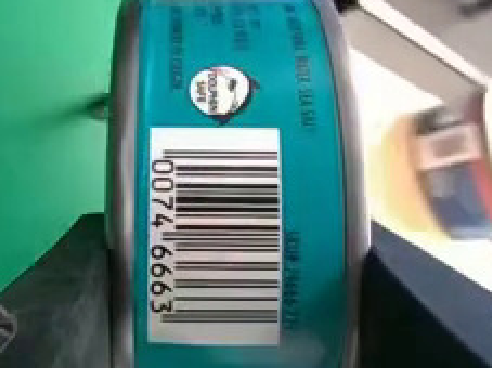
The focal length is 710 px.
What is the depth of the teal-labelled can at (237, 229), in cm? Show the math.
Real size ≈ 3.4 cm
Edges: (107, 229), (369, 229)
Size in the image = 369 − 107 = 262 px
Depth = focal length × real size / size in the image = 710 × 3.4 / 262 = 9.2 cm
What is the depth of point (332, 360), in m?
0.092
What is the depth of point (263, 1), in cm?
10.6
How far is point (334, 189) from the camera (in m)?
0.091
